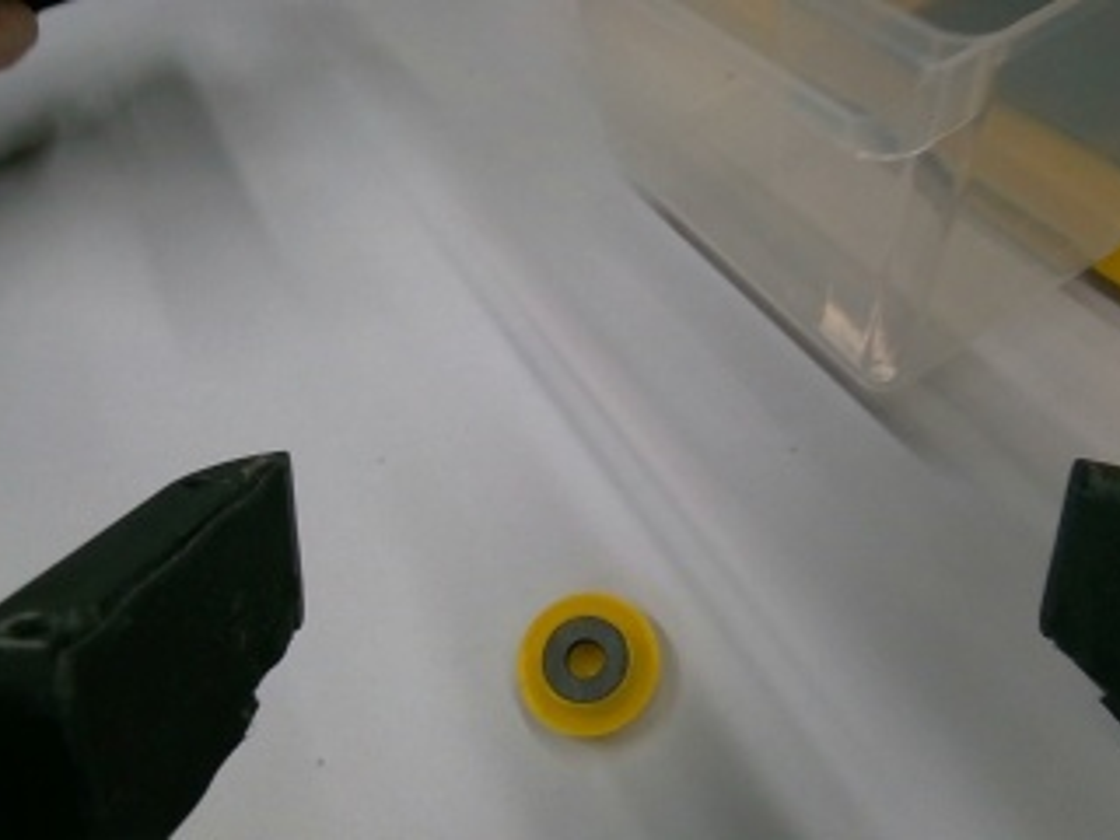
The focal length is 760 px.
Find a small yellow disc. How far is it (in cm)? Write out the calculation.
Position in the image: (593, 649)
Opposite edges: (589, 593), (589, 736)
Span in pixels = 736 - 593 = 143 px
Physical span ≈ 2.9 cm
Depth = focal length × physical span / span in pixels = 760 × 2.9 / 143 = 15.4 cm
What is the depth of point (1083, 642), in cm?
7.9
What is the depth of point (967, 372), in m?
0.19
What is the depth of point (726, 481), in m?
0.18
